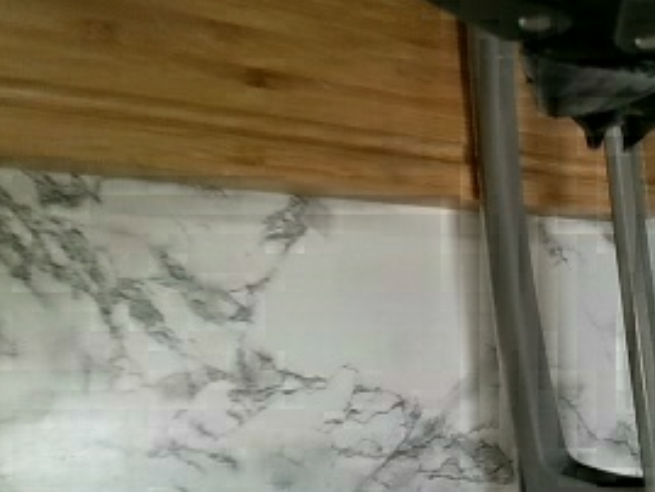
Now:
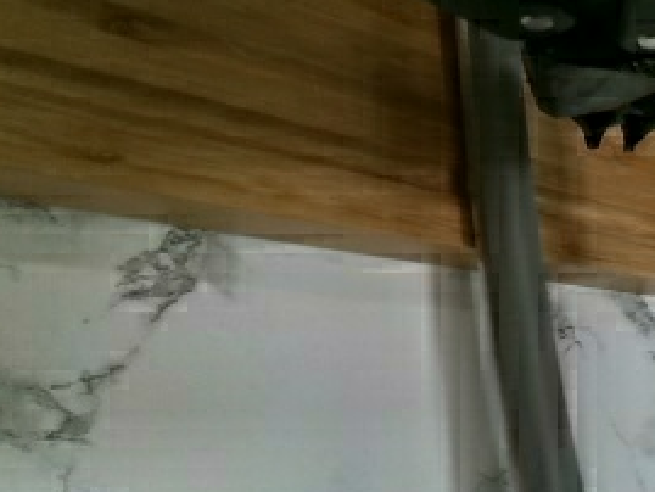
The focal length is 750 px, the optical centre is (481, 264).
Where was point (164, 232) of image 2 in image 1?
[287, 199]
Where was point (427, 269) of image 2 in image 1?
[451, 212]
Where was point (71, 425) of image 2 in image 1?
[242, 312]
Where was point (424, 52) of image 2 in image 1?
[448, 66]
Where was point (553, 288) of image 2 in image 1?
[547, 221]
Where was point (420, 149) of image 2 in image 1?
[444, 136]
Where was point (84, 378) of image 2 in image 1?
[247, 286]
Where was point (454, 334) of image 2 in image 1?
[471, 256]
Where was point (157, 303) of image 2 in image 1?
[285, 242]
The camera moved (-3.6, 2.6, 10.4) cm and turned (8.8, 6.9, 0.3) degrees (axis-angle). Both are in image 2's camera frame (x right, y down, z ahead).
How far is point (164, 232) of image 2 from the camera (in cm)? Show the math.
Same point in image 1: (287, 199)
Lens distortion: small
With the camera's turn undone = (287, 199) rotated by (-8.8, -6.9, -0.3) degrees = (187, 316)
Parallax in y = 316 - 232 = 84 px
Pixels from centre = 316 - 264 = 52 px
Depth = (focal length · move down - pixels from centre · move ahead) / parallax = (750 · 2.6 - 52 · 10.4) / 84 = (1950 - 540.8) / 84 = 1409.2 / 84 = 16.8 cm
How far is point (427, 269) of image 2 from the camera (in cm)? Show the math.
Same point in image 1: (451, 212)
Lens distortion: small
With the camera's turn undone = (451, 212) rotated by (-8.8, -6.9, -0.3) degrees = (359, 328)
Parallax in x = 359 - 427 = -68 px
Pixels from centre = 359 - 481 = -122 px
Depth = (focal length · move right - pixels from centre · move ahead) / parallax = (750 · (-3.6) - (-122) · 10.4) / (-68) = (-2700 - (-1268.8)) / (-68) = -1431.2 / (-68) = 21.0 cm
